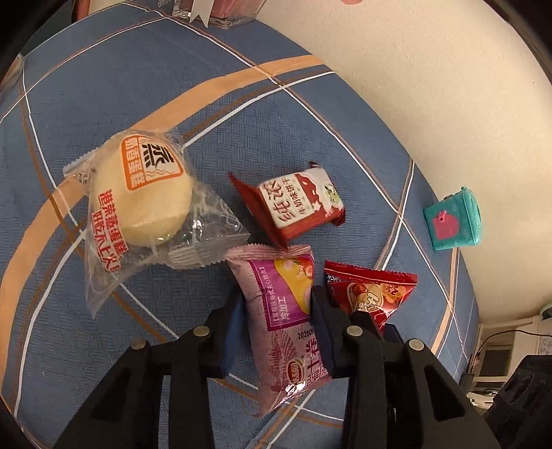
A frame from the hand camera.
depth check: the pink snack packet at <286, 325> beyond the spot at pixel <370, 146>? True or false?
false
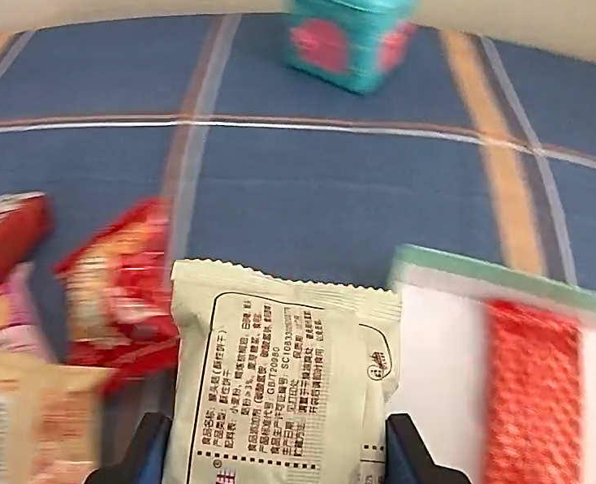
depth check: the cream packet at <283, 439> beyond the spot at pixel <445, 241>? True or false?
false
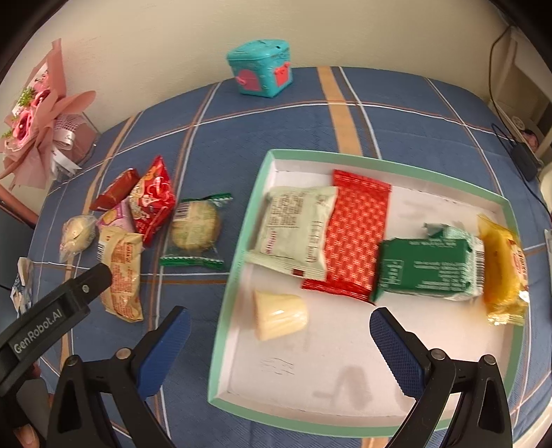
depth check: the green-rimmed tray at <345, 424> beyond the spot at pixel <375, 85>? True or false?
false
